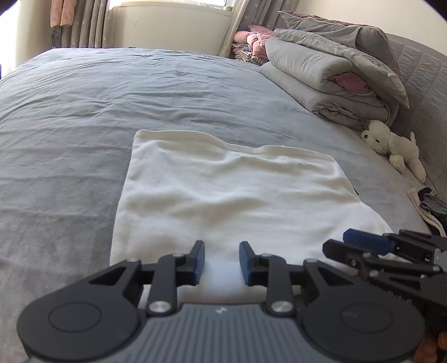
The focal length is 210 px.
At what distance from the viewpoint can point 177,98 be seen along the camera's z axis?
422 mm

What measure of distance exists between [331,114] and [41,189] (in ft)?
2.61

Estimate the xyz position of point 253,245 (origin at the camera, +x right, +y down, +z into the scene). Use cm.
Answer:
(2.8, 4.2, 17.5)

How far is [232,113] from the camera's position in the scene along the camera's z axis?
0.42 meters

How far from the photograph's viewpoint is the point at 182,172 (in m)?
0.23

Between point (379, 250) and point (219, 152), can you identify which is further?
point (219, 152)

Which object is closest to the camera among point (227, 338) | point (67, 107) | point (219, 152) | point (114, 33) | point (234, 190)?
point (227, 338)

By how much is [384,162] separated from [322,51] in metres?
0.49

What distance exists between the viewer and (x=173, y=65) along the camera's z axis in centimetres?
68.5

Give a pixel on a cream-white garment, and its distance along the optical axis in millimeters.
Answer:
(229, 195), 220 millimeters

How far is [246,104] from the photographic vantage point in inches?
19.53

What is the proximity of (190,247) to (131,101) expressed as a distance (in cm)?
34.5

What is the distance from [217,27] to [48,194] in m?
2.37

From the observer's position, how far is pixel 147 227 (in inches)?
5.97

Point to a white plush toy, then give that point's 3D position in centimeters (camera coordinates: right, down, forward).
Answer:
(391, 145), at (56.7, -17.0, 50.4)

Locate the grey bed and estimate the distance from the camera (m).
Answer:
(84,111), 0.305 m

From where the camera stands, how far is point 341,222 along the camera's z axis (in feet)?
0.76

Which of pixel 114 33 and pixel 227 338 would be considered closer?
pixel 227 338

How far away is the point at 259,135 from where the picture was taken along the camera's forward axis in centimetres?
37.5

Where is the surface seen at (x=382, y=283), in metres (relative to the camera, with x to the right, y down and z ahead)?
(0.095, 0.052, 0.087)
